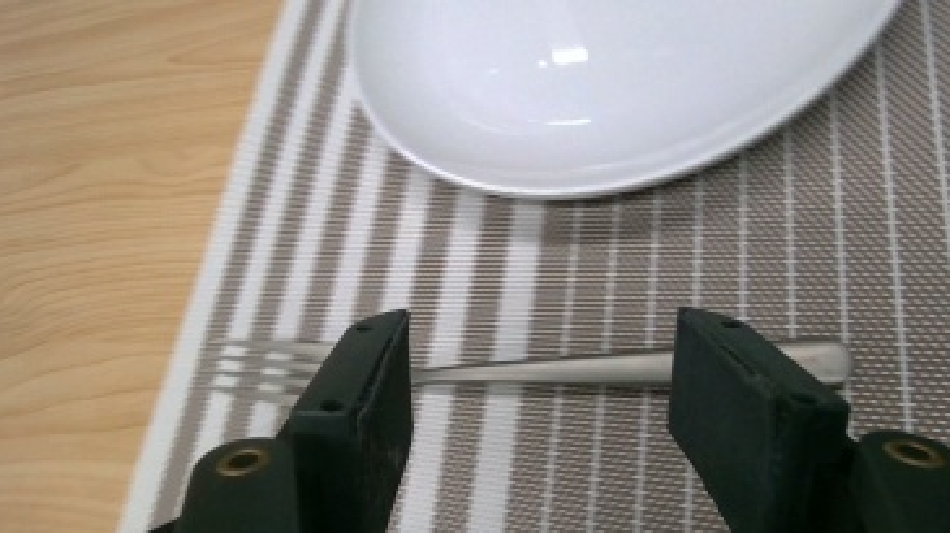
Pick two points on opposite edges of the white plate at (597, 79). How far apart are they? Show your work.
Physical size ≈ 15.3 cm
Edges: (360, 100), (813, 100)
Size in the image = 813 - 360 = 453 px
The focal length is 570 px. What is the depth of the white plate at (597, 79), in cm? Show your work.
Distance = focal length × physical size / size in the image = 570 × 15.3 / 453 = 19.3 cm
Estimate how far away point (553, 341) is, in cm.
17.9
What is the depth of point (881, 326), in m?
0.150
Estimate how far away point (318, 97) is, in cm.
25.2
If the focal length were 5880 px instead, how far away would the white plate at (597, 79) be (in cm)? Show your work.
Distance = focal length × physical size / size in the image = 5880 × 15.3 / 453 = 198.6 cm
